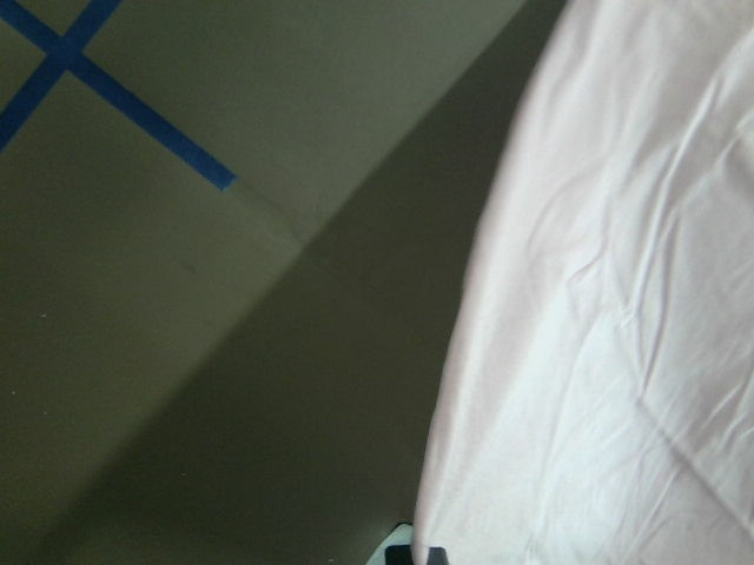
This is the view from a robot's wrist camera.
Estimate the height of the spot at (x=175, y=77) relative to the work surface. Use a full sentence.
The spot at (x=175, y=77) is 0.0 centimeters above the work surface.
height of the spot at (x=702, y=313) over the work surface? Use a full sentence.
Relative to the work surface, the height of the spot at (x=702, y=313) is 2.3 centimeters.
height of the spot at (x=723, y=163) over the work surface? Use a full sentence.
The spot at (x=723, y=163) is 1.6 centimeters above the work surface.
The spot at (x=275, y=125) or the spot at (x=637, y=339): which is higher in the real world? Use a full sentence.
Of the spot at (x=275, y=125) and the spot at (x=637, y=339), the spot at (x=637, y=339) is higher.
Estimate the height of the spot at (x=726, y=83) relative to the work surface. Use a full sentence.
Relative to the work surface, the height of the spot at (x=726, y=83) is 1.6 centimeters.
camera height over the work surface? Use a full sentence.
The lens's height over the work surface is 29.5 centimeters.
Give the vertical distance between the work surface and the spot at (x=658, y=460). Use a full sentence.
The spot at (x=658, y=460) is 2.2 centimeters above the work surface.
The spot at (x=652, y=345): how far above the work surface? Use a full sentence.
Relative to the work surface, the height of the spot at (x=652, y=345) is 2.3 centimeters.
